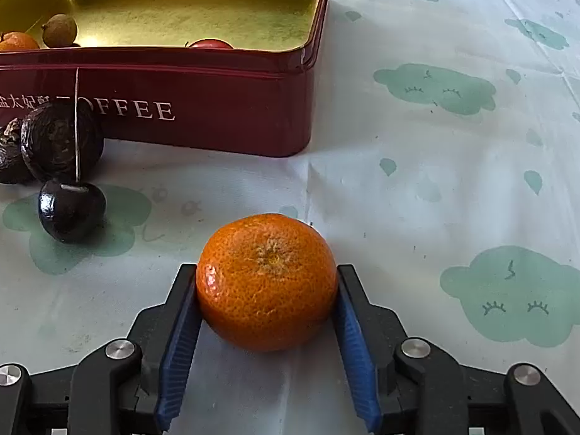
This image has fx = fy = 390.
Q: Which has the shorter real-world length, the dark fruit at pixel (70, 208) or the orange fruit at pixel (266, 279)?
A: dark fruit
Q: Looking at the picture, would you say the dark fruit at pixel (70, 208) is left or right of the orange fruit at pixel (266, 279)?
A: left
Q: If the robot picked up the dark fruit at pixel (70, 208), which way would it have to carry it in the image to reach the orange fruit at pixel (266, 279), down or up?
A: down
